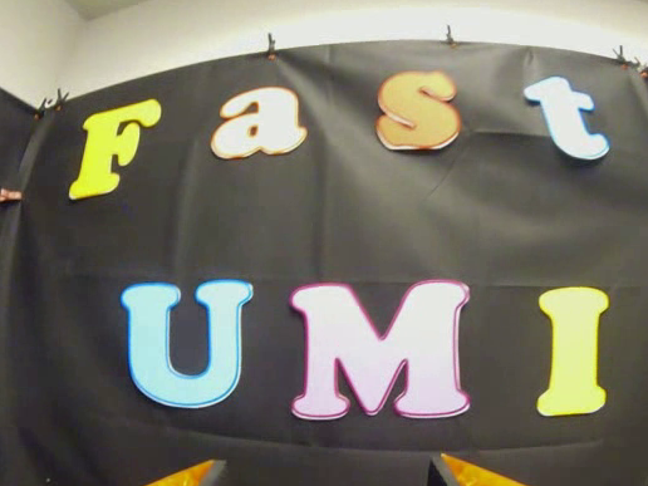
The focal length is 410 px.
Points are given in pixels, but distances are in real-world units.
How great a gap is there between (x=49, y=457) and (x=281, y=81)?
1.413 m

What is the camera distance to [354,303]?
0.866m

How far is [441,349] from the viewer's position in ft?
2.663

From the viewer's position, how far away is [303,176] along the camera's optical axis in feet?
3.179

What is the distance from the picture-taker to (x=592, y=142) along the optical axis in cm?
87.5

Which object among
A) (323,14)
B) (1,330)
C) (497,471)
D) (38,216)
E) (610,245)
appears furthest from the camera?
(323,14)

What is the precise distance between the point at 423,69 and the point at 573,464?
1.208 m

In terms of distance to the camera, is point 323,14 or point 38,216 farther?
point 323,14

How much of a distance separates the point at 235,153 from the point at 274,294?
429 mm

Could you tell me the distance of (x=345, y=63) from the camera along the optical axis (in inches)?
41.61

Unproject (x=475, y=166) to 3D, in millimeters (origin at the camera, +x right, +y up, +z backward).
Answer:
(354, 216, -917)

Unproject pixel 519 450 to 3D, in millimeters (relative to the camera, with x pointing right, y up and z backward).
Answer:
(435, -509, -722)

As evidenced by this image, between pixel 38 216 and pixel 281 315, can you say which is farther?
pixel 38 216

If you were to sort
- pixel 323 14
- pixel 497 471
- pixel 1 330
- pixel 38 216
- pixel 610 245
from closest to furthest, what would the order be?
pixel 497 471 < pixel 610 245 < pixel 1 330 < pixel 38 216 < pixel 323 14

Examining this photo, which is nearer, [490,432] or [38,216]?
[490,432]

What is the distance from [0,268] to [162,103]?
756mm

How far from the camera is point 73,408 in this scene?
0.878m

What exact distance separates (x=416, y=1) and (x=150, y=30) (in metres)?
1.060

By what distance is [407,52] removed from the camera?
3.431 feet

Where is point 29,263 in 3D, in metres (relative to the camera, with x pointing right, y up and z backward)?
(-0.890, -0.036, -1.016)

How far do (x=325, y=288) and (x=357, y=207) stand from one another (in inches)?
8.68

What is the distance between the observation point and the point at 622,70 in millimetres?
929

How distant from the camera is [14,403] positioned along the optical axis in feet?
2.900
